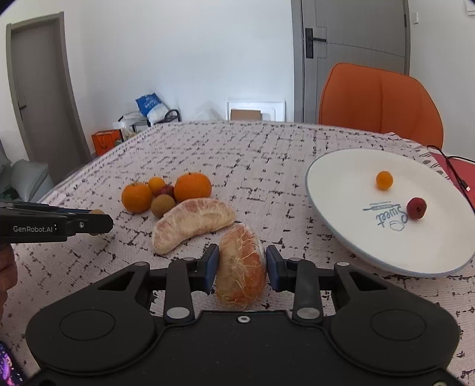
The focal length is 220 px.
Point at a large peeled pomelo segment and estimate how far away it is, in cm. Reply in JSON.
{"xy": [193, 221], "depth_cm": 21.1}
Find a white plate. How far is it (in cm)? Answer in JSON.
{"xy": [341, 190], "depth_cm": 24.0}
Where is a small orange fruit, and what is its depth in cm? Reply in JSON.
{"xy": [384, 180], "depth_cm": 23.6}
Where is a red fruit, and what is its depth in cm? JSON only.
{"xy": [416, 208], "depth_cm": 18.6}
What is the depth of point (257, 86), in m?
1.564
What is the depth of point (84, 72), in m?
1.799
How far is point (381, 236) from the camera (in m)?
0.184
